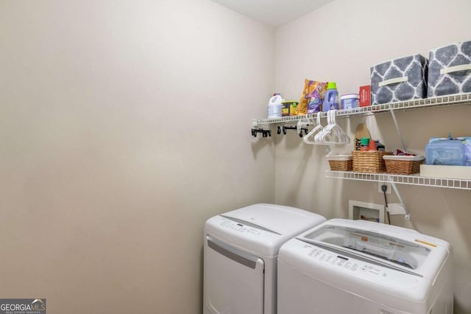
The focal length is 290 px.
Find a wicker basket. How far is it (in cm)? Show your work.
Location: (369, 161)
Endpoints: (353, 162), (391, 154)
Size in pixels = √((391 − 353)² + (162 − 154)²) = 39 px
Actual size ≈ 21.5 cm
Depth = focal length × actual size / size in pixels = 290 × 21.5 / 39 = 159.9 cm
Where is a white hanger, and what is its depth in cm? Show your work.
Location: (332, 132)
Endpoints: (329, 110), (333, 143)
Size in pixels = √((333 − 329)² + (143 − 110)²) = 33 px
Actual size ≈ 20.3 cm
Depth = focal length × actual size / size in pixels = 290 × 20.3 / 33 = 178.4 cm
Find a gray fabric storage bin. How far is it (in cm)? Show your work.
Location: (399, 79)
Endpoints: (371, 91), (426, 68)
Size in pixels = √((426 − 371)² + (91 − 68)²) = 60 px
Actual size ≈ 30.8 cm
Depth = focal length × actual size / size in pixels = 290 × 30.8 / 60 = 148.9 cm
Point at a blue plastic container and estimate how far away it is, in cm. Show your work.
Location: (446, 152)
Endpoints: (425, 152), (465, 153)
Size in pixels = √((465 − 425)² + (153 − 152)²) = 40 px
Actual size ≈ 19.0 cm
Depth = focal length × actual size / size in pixels = 290 × 19.0 / 40 = 137.8 cm
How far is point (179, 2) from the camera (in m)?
1.882
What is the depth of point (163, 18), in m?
1.812
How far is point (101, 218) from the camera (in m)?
1.617
